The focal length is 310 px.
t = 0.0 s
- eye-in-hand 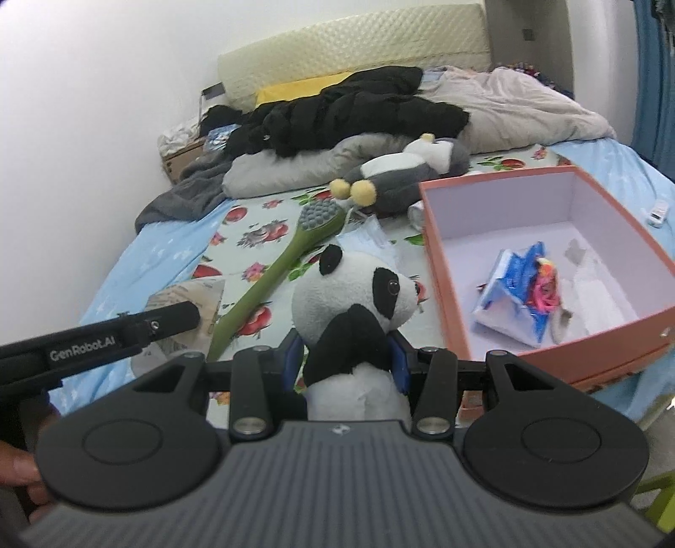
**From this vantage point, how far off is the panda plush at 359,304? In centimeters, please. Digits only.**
12.2

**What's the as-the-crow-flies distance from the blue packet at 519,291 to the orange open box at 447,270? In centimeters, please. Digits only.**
10.8

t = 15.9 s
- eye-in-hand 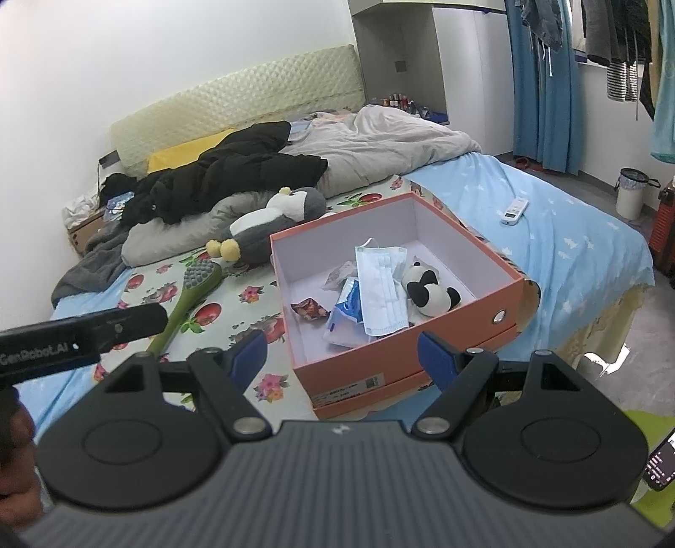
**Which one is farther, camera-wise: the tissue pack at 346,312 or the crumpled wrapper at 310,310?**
crumpled wrapper

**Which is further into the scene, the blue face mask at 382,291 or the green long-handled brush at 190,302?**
green long-handled brush

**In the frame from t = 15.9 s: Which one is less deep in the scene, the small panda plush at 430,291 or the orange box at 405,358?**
orange box

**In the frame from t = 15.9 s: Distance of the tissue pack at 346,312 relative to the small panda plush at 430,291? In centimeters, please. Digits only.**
13.2

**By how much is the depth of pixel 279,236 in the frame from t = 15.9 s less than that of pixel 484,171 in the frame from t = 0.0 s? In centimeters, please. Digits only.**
11.1

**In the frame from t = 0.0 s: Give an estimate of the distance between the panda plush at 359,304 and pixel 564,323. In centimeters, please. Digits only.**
36.8

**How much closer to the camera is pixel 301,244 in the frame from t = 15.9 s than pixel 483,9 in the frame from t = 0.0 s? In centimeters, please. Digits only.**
82.5

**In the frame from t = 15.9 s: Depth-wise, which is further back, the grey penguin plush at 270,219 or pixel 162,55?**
pixel 162,55

